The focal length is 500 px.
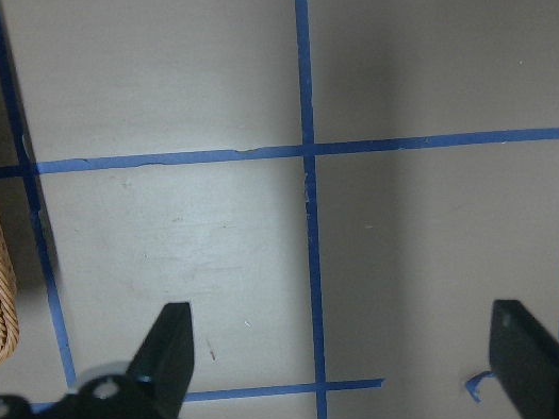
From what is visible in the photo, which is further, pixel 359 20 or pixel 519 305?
pixel 359 20

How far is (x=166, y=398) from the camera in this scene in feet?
0.393

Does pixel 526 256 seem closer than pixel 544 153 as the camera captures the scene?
No

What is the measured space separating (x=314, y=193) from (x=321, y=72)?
10.1 cm

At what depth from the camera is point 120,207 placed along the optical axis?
43.3 cm

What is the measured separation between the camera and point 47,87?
1.321 feet

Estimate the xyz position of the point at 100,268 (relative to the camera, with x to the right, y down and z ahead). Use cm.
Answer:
(-15.8, 5.2, 45.1)

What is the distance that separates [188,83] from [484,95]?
24.2cm

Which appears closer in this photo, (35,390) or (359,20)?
(359,20)

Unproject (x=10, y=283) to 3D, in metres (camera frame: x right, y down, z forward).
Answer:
(-0.210, 0.058, 0.401)

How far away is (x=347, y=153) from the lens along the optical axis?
417mm

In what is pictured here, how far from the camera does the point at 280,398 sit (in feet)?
1.612

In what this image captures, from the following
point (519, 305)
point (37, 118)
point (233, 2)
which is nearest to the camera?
point (519, 305)

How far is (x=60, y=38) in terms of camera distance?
1.283 ft

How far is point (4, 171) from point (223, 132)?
185 mm

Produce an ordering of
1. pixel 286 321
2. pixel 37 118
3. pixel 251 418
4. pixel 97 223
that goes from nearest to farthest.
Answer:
pixel 37 118, pixel 97 223, pixel 286 321, pixel 251 418

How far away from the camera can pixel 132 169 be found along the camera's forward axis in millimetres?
423

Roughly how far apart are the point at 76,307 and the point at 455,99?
379 mm

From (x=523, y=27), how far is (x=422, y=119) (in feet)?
0.350

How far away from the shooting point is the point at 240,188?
427mm

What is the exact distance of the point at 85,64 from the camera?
15.62 inches

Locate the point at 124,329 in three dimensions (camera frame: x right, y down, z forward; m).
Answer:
(-0.142, 0.110, 0.469)
